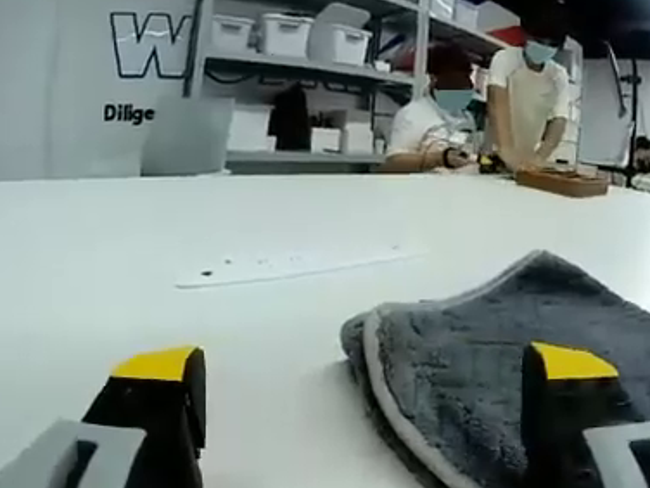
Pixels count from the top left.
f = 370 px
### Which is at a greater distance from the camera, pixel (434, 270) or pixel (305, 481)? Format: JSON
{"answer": "pixel (434, 270)"}

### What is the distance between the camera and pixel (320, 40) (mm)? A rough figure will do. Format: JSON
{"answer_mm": 2013}

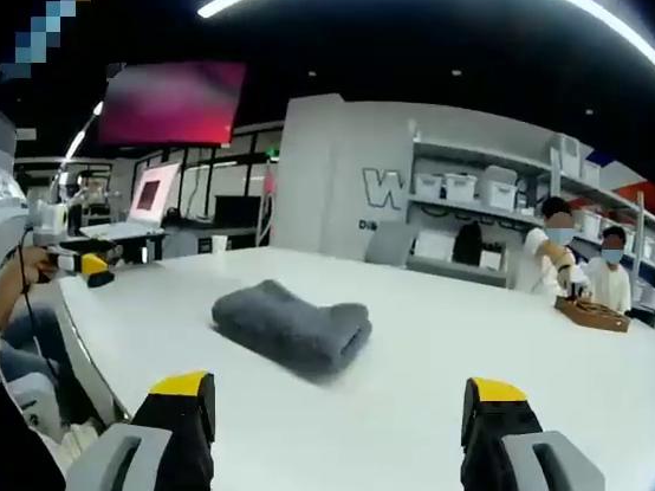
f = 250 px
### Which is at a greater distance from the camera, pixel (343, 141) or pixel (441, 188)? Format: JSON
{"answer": "pixel (343, 141)"}

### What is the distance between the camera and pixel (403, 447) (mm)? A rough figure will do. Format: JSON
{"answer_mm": 184}

